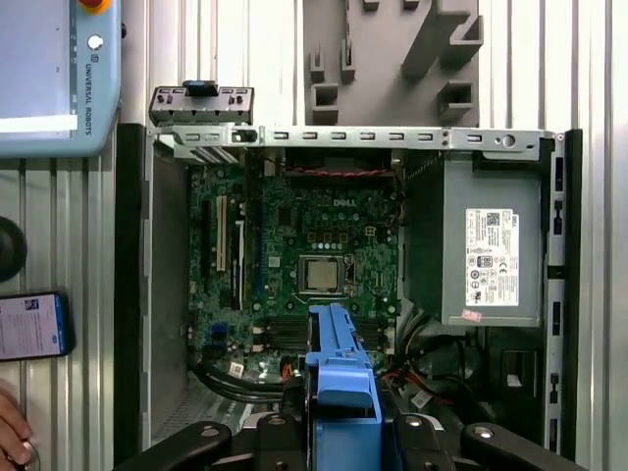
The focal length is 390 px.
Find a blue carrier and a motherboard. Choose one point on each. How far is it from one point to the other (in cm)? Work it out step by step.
Blue carrier: at (341, 379), depth ~ 12.2 cm
Motherboard: at (303, 256), depth ~ 44.7 cm
Offset in the image plane ~ 3.3 cm
Depth offset = 44.7 - 12.2 = 32.5 cm
Distance = sqrt(offset in the image plane**2 + depth offset**2) = sqrt(3.3**2 + 32.5**2) = 32.7 cm
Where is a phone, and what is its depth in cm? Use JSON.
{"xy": [30, 325], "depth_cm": 46.1}
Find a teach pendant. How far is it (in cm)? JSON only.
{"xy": [50, 68], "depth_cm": 43.8}
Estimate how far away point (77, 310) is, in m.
0.474
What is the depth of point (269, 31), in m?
0.468
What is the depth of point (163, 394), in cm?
37.5
